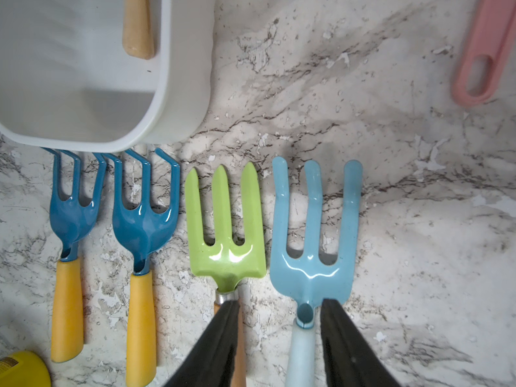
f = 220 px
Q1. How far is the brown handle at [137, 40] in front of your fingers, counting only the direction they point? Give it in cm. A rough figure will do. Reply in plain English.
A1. Moving straight along its axis, the tool tip reaches the level of the brown handle at [137, 40] after 14cm.

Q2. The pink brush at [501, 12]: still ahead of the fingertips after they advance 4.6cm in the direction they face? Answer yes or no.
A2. Yes.

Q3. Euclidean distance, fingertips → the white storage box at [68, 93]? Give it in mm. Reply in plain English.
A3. The white storage box at [68, 93] lies roughly 257mm from the fingertips.

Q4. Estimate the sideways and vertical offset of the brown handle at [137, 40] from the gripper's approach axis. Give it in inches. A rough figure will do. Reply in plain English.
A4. To center the brown handle at [137, 40] on the tool axis, the gripper moves 4in left and 4in up.

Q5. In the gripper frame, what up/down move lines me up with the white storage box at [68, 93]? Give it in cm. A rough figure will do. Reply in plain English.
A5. In the tool frame, the vertical correction needed to align with the white storage box at [68, 93] is 7cm up.

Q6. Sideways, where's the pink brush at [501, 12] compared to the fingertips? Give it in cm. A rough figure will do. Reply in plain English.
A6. Measured sideways from the fingers, the position of the pink brush at [501, 12] is 13cm right.

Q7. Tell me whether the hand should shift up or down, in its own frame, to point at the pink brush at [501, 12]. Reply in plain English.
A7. For pointing at the pink brush at [501, 12], the required vertical shift in the tool frame is up.

